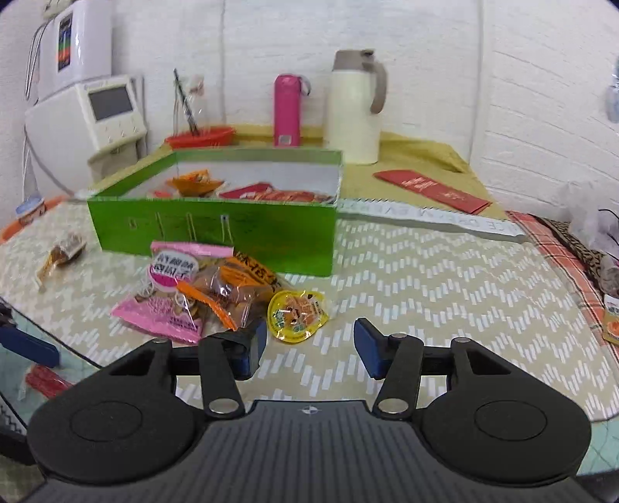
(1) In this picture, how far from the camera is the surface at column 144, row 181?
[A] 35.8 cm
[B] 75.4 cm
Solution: [A] 35.8 cm
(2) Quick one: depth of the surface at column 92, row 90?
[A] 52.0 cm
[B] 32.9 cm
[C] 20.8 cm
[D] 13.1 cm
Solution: [A] 52.0 cm
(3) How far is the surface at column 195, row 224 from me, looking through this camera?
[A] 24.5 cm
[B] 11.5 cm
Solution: [A] 24.5 cm
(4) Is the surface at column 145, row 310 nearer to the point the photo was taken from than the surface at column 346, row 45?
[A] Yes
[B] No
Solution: [A] Yes
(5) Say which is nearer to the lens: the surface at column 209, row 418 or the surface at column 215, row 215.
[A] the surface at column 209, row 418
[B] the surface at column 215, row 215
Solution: [A] the surface at column 209, row 418
